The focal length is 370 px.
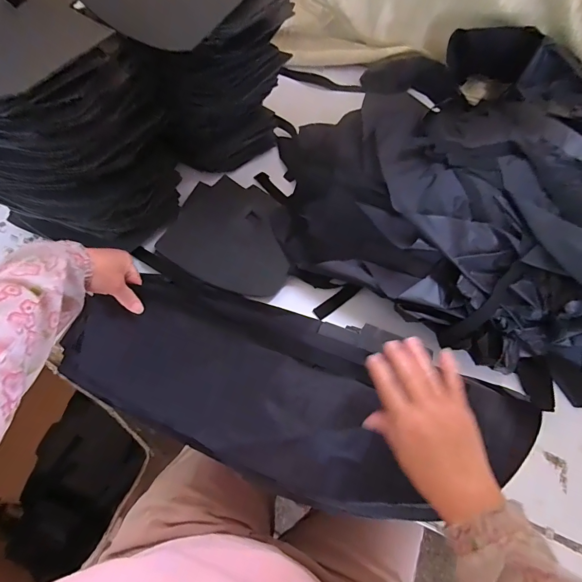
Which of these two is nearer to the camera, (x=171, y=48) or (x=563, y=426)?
(x=171, y=48)

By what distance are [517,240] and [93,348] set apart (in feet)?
2.007

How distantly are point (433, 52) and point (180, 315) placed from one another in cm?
76.6

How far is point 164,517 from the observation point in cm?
47.5

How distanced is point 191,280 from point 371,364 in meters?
0.301

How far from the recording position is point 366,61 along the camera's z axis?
2.537ft

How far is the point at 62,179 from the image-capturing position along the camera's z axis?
491 millimetres

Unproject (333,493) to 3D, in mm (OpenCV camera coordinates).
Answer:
(51, 242, 441)

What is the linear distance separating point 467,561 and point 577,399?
36.8cm

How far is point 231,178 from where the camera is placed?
0.672 metres

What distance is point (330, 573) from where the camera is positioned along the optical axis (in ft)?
1.498

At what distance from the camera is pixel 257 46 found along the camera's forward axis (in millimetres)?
548

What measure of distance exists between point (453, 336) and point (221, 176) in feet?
1.557

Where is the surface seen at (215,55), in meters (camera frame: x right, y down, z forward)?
(-0.108, -0.336, 0.525)

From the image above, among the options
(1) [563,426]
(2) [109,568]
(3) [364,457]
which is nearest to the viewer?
(2) [109,568]

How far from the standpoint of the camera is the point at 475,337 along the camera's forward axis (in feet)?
1.713

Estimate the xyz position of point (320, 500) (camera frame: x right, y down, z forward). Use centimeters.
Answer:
(3.5, 25.2, 44.3)

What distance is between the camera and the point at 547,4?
64.2 cm

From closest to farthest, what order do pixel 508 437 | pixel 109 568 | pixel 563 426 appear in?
pixel 109 568, pixel 508 437, pixel 563 426

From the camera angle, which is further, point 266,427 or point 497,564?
point 266,427

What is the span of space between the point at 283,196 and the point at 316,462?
1.445ft

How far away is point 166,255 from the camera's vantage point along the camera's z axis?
613mm

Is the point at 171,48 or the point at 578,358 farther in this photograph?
the point at 578,358
